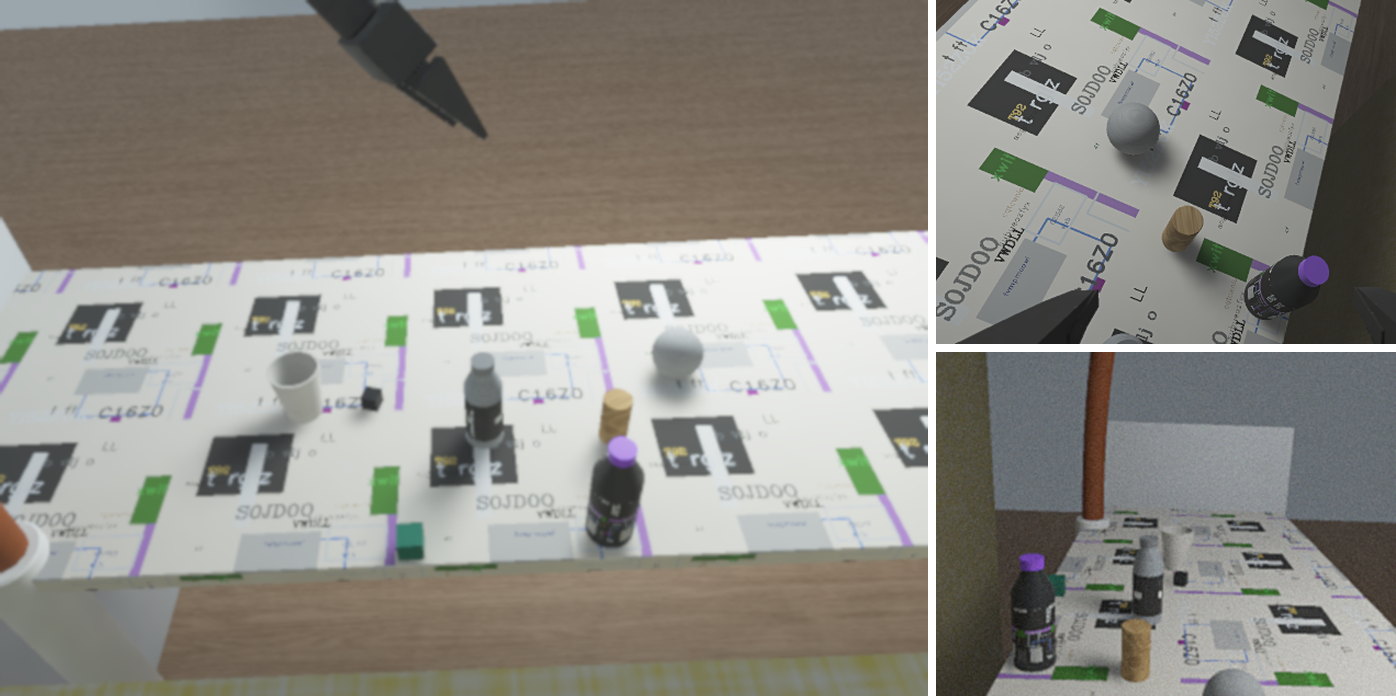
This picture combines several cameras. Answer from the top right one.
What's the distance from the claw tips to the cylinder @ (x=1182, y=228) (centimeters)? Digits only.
40.0
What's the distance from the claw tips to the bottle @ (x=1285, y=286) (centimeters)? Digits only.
37.3
